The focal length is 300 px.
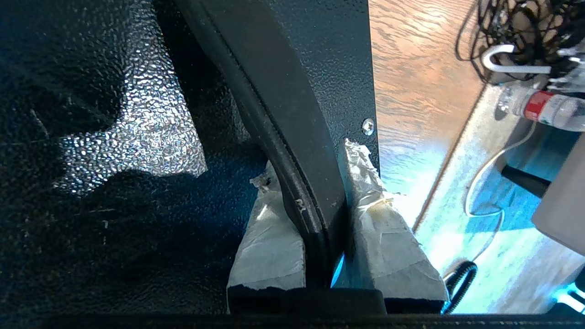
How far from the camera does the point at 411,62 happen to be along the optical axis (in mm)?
531

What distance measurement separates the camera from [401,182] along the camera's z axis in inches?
25.33

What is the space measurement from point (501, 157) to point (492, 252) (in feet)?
1.49

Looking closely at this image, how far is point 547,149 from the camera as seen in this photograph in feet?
2.99

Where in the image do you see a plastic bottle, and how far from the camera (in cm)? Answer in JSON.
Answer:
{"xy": [548, 107], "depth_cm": 61.8}

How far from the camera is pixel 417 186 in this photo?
67.7 centimetres

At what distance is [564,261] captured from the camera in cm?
157.1

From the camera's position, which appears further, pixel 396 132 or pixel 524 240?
pixel 524 240

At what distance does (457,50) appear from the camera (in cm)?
57.3

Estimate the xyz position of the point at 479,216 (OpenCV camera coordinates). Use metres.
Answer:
(0.572, 0.157, 0.901)

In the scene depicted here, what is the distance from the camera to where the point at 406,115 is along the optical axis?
0.58 meters

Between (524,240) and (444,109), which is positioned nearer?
(444,109)

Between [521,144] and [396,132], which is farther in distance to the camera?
[521,144]

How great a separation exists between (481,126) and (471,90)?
114 mm

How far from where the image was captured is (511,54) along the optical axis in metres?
0.63

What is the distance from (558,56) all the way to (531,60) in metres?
0.06

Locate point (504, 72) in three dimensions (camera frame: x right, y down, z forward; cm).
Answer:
(47.1, -20.8, 65.1)

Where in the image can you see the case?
(132, 137)

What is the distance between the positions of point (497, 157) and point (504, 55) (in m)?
0.30
